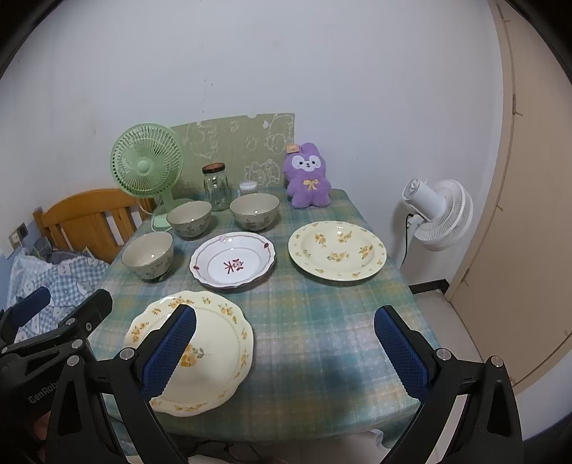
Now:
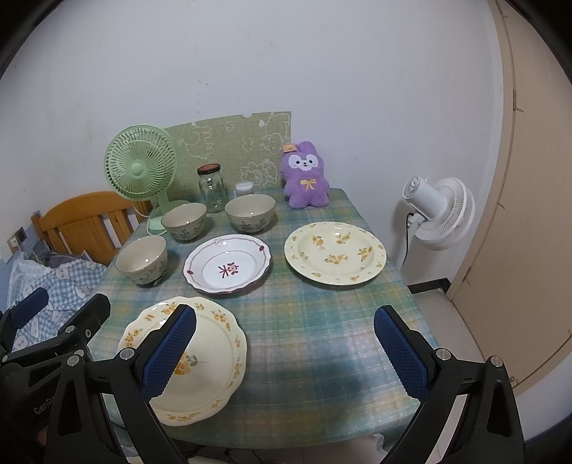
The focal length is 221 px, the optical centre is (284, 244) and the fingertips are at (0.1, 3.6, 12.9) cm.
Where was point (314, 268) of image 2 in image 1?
[316, 264]
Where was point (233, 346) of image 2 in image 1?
[239, 339]
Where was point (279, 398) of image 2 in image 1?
[283, 389]
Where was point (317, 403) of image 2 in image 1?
[320, 394]
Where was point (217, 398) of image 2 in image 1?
[224, 388]
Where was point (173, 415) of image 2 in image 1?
[180, 406]
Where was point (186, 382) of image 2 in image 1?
[192, 373]
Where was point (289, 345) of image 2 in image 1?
[292, 338]
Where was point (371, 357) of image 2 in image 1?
[372, 350]
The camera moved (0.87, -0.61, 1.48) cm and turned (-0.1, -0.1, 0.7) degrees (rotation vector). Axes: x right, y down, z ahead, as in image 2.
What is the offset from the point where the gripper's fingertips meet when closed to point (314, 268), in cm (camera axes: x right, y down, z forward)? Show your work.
Same point in image 1: (316, 264)
Lens distortion: small
Without the rotation = (316, 264) rotated by (0.1, 0.1, -0.7) degrees = (317, 263)
Shift in y = 263 - 268 = -5 px, too small to triangulate
Depth ≈ 39.0 cm
Right of the camera = (x - centre x) × depth / focal length = (314 - 284) × 39.0 / 221 = 5.3 cm
Down from the camera = (y - centre y) × depth / focal length = (268 - 244) × 39.0 / 221 = 4.2 cm
From the fingertips = (right, down, depth) - fingertips = (5.3, 4.2, 39.0) - (0.1, 3.6, 12.9) = (5.2, 0.6, 26.1) cm
Between the fingers? no
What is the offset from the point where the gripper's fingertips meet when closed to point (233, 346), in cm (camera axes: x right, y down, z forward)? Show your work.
Same point in image 1: (239, 339)
Lens distortion: small
Without the rotation = (239, 339) rotated by (0.1, 0.1, -0.7) degrees = (241, 339)
Shift in x = 241 - 233 = 8 px, too small to triangulate
Depth ≈ 28.0 cm
Right of the camera ≈ -7.2 cm
Down from the camera ≈ 14.3 cm
From the fingertips = (right, down, depth) - fingertips = (-7.2, 14.3, 28.0) - (0.1, 3.6, 12.9) = (-7.3, 10.7, 15.1) cm
Between the fingers? no
